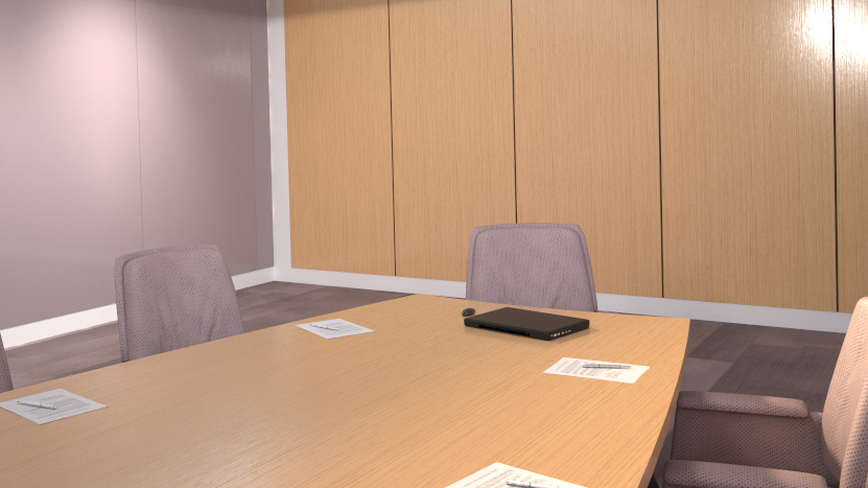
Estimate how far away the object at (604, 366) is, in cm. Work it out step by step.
Endpoints: (582, 364), (632, 367)
Real size ≈ 12.9 cm
Apparent size = sqrt((632 - 582)^2 + (367 - 364)^2) = 50 px
Focal length ≈ 930 px
Depth = focal length * real size / apparent size = 930 * 12.9 / 50 = 239.9 cm
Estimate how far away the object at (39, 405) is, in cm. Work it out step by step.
Endpoints: (17, 401), (56, 407)
Real size ≈ 9.3 cm
Apparent size = sqrt((56 - 17)^2 + (407 - 401)^2) = 39 px
Depth = focal length * real size / apparent size = 930 * 9.3 / 39 = 221.8 cm
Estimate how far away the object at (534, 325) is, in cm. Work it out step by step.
Endpoints: (463, 320), (589, 322)
Real size ≈ 39.3 cm
Apparent size = sqrt((589 - 463)^2 + (322 - 320)^2) = 126 px
Depth = focal length * real size / apparent size = 930 * 39.3 / 126 = 290.1 cm
